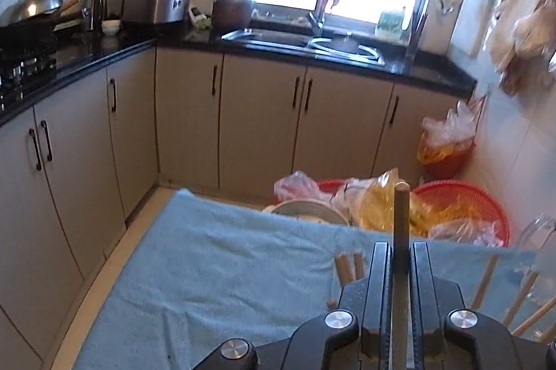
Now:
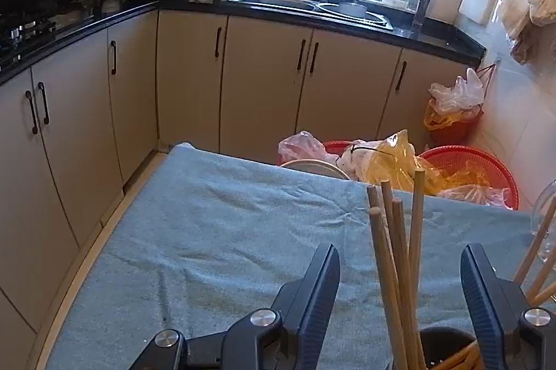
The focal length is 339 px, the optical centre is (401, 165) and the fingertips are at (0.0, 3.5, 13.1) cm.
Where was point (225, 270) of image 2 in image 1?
[223, 314]
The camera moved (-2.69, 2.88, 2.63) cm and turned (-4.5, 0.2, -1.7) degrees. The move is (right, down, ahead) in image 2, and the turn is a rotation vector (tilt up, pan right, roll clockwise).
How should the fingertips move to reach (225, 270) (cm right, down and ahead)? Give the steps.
Match in image 1: (223, 314)
Lens distortion: too large to triangulate
Estimated depth ≈ 30.9 cm
Right of the camera ≈ -18.5 cm
Down from the camera ≈ 11.1 cm
Offset = (right, down, depth) - fingertips = (-18.5, 11.1, 30.9) - (0.0, 3.5, 13.1) = (-18.5, 7.6, 17.8) cm
Would the fingertips close on that exact spot? no
